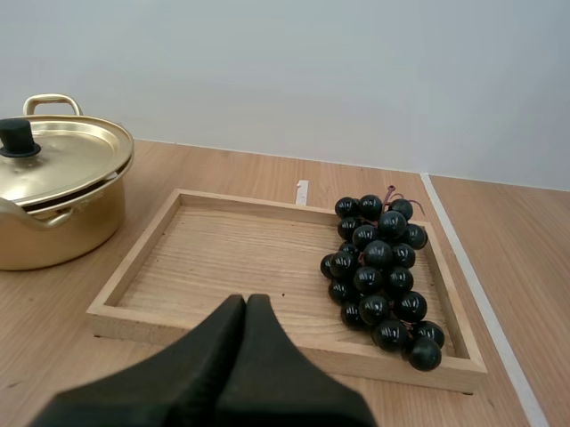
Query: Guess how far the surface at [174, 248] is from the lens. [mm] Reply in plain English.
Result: From the lens, the surface at [174, 248] is about 305 millimeters away.
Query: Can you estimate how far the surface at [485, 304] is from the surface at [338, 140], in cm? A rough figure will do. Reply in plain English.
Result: The vector from the surface at [338, 140] to the surface at [485, 304] has a length of 27 centimeters.
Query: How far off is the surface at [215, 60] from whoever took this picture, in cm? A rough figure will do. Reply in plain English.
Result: The surface at [215, 60] has a depth from the camera of 42 centimeters.
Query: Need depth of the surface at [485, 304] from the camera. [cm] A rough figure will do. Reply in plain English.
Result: The surface at [485, 304] appears at a camera distance of 29 centimeters.
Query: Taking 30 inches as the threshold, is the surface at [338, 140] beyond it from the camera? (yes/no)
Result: no
